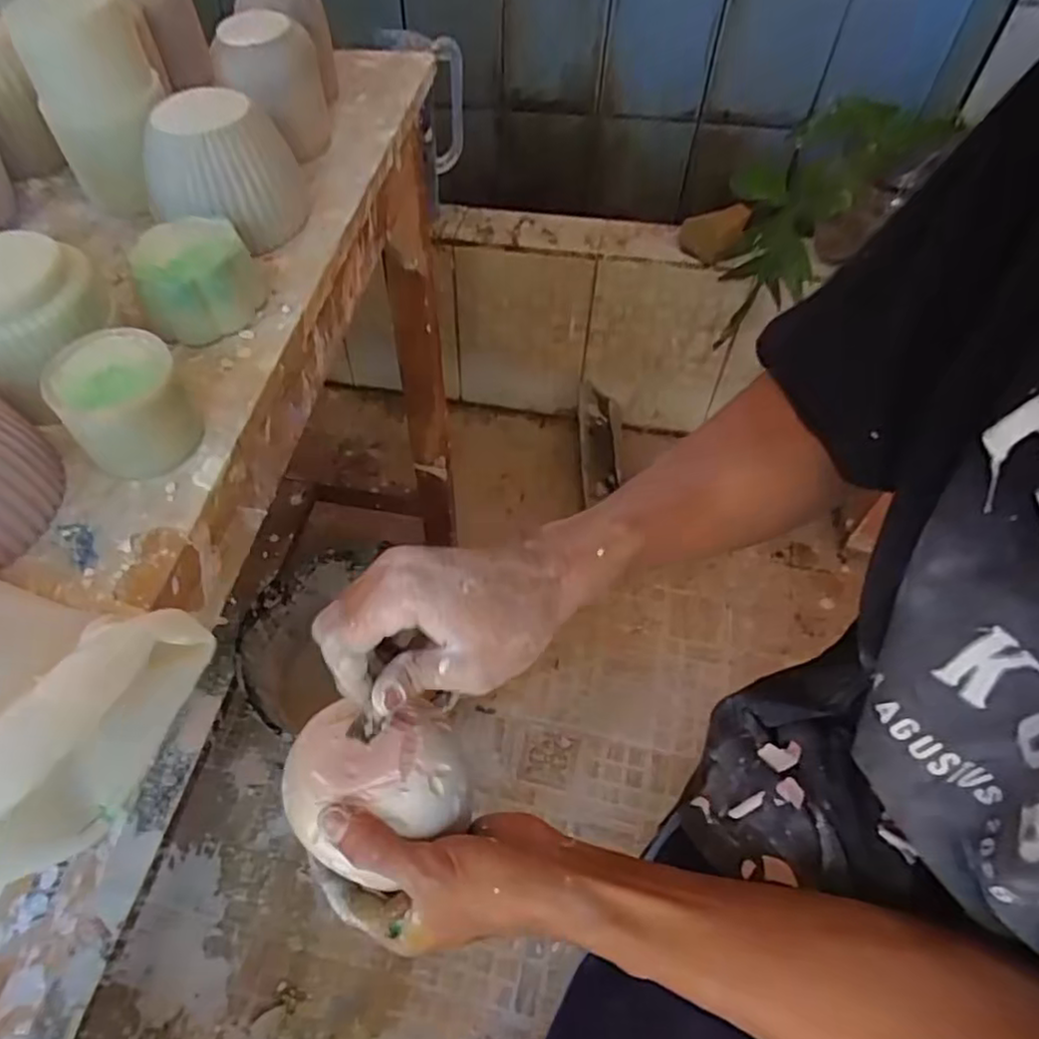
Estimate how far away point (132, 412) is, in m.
0.333
